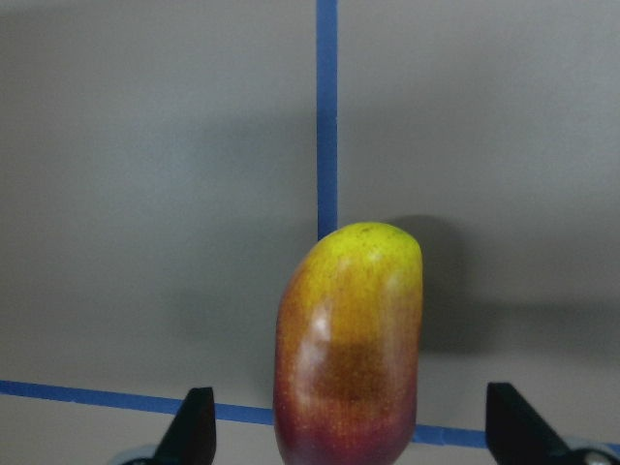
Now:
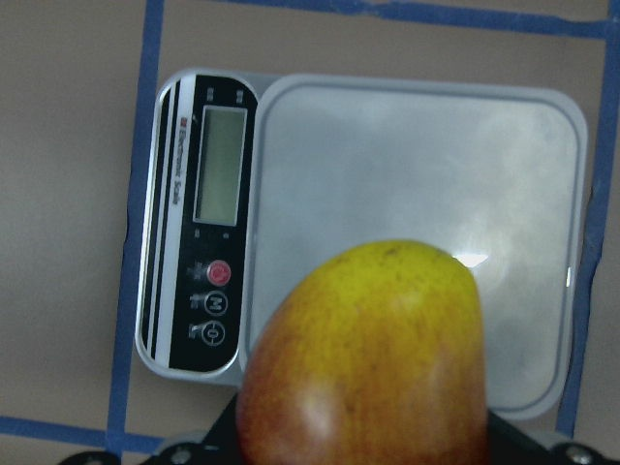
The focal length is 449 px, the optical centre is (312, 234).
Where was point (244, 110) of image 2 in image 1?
out of view
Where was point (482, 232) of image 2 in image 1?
out of view
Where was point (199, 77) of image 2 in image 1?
out of view
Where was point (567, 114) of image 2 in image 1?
out of view
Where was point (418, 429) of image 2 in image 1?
moved
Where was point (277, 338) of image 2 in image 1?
moved
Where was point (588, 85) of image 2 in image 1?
out of view
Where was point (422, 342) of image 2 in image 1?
moved
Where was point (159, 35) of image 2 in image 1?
out of view
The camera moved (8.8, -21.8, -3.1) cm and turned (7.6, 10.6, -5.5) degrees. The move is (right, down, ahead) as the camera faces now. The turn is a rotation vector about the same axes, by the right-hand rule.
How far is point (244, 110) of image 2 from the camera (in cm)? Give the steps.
In image 1: out of view, so can't triangulate
Estimated depth ≈ 21.4 cm
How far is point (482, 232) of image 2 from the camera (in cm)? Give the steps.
In image 1: out of view, so can't triangulate
Estimated depth ≈ 19.8 cm
